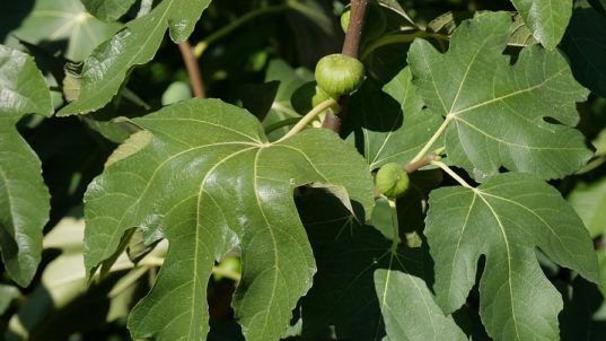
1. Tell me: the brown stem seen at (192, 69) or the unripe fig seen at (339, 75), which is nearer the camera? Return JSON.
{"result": "unripe fig"}
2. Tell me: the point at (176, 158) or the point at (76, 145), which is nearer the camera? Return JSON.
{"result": "point at (176, 158)"}
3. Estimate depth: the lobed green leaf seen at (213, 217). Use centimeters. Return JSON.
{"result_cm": 87.3}
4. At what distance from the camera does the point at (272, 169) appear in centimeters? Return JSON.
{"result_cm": 87.4}
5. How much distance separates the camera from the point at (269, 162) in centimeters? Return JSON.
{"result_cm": 88.0}
